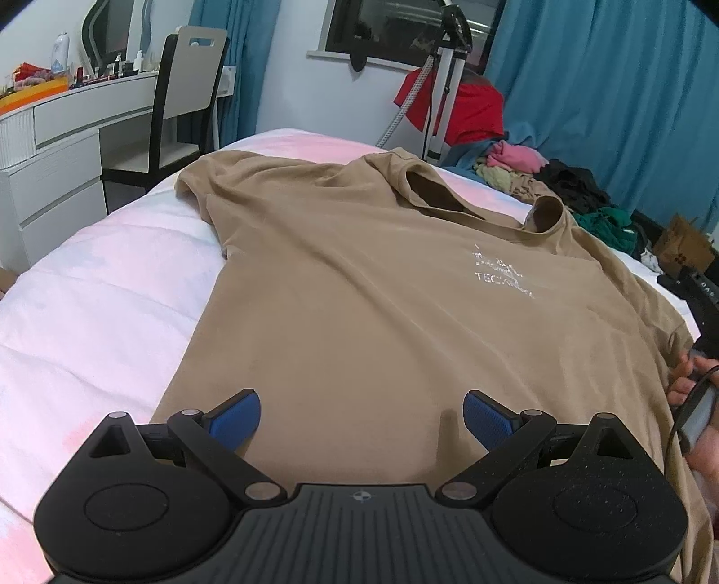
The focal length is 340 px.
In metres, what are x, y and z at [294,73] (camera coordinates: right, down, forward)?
(-0.339, -1.156, 1.291)

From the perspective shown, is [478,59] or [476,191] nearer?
[476,191]

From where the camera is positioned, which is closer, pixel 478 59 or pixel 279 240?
pixel 279 240

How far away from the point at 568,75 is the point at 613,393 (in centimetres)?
146.9

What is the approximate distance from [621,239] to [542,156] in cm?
49.9

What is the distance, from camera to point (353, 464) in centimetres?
13.7

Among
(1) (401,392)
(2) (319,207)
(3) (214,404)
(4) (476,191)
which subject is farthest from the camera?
(4) (476,191)

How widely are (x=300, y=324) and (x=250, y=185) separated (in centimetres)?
17.4

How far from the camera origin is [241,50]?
1.159m

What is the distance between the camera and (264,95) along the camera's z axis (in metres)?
1.379

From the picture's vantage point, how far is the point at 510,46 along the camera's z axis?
93.4 centimetres

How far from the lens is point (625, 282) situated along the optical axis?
0.330 meters

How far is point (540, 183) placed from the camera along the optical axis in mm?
1013

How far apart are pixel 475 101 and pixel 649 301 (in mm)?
943

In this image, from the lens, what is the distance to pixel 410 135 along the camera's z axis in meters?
1.328

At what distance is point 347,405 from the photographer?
0.158 metres

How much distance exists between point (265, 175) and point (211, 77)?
3.537ft

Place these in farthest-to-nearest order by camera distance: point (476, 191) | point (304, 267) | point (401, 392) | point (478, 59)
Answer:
point (478, 59) → point (476, 191) → point (304, 267) → point (401, 392)

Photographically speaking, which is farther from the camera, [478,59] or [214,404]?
[478,59]

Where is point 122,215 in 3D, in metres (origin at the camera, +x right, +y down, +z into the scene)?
(-0.229, -0.091, 0.246)

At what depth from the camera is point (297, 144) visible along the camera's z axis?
0.421m

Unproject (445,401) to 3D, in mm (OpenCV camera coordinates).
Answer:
(44, 48, 171)

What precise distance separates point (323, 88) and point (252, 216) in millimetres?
1452
